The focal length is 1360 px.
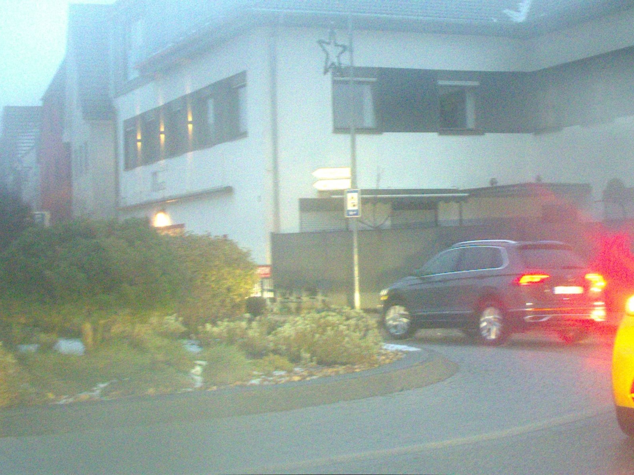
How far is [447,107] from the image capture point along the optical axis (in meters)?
35.9

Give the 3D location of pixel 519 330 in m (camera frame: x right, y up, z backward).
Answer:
(3.07, -1.40, -20.57)

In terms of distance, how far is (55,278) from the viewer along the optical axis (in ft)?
37.1

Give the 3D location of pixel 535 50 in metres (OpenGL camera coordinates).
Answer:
(6.01, 5.09, -37.19)

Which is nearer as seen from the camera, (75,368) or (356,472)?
(356,472)

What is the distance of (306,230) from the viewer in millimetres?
34488

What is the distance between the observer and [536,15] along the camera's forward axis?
3681 cm

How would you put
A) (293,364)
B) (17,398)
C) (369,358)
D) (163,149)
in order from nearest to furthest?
(17,398), (293,364), (369,358), (163,149)

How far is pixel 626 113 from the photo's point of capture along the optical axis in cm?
3362

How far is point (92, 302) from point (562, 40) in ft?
88.6

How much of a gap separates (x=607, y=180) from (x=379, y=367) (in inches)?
879

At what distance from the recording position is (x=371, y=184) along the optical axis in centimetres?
3158

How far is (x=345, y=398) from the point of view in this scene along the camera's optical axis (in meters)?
11.4

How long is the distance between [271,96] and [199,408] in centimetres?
2463

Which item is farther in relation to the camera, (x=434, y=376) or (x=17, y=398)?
(x=434, y=376)

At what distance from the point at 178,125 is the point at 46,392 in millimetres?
32378

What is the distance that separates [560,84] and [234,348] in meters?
26.6

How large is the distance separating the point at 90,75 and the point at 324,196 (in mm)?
25735

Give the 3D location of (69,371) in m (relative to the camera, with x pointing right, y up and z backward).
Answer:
(-1.98, -1.07, -10.90)

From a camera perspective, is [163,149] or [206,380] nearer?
[206,380]

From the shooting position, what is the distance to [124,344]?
1166 centimetres

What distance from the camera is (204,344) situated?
1352cm

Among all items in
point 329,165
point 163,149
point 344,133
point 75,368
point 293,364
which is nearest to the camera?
point 75,368
